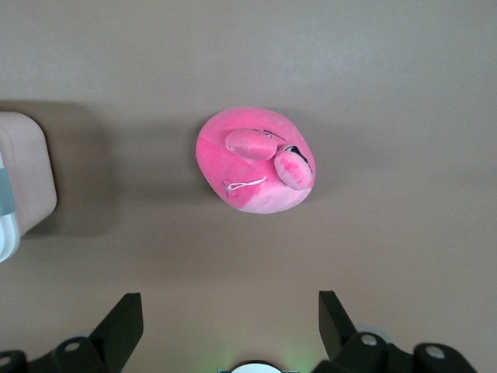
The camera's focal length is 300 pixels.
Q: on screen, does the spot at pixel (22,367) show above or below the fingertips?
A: below
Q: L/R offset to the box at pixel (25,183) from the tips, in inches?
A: 12.3 to the left
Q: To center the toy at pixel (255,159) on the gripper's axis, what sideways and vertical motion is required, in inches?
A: 0.7 to the right and 2.8 up
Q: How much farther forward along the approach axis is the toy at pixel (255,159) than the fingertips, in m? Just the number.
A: 0.198
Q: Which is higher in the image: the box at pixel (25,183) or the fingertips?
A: the box at pixel (25,183)
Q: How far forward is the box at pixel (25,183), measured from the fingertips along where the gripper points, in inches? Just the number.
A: 10.8
